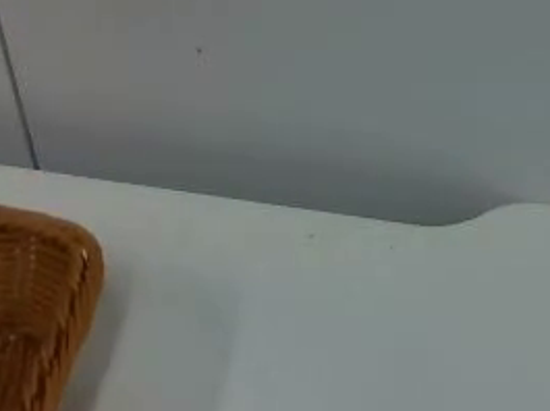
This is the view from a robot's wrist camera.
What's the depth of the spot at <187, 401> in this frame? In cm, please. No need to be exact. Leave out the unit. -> 63
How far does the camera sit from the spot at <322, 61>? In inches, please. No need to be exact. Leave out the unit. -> 27
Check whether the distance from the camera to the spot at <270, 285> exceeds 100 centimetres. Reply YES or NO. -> NO
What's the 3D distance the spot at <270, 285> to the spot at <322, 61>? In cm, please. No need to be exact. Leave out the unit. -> 12
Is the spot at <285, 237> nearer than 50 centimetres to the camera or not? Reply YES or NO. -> NO
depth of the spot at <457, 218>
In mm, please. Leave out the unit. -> 743
